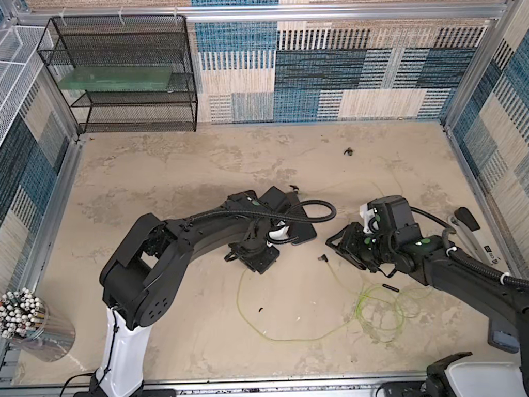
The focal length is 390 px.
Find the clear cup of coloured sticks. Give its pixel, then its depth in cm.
(19, 316), 68.3 cm
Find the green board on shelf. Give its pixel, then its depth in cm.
(71, 78), 103.1 cm
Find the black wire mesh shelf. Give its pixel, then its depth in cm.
(124, 73), 108.3 cm
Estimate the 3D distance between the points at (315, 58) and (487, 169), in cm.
57.1
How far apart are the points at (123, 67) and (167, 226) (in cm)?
68.6
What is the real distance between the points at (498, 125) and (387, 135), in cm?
29.0
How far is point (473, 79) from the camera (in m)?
1.13
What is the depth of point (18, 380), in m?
0.79
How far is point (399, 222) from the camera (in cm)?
70.3
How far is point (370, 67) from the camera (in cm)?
112.8
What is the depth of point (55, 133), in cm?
117.4
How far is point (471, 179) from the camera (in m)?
1.15
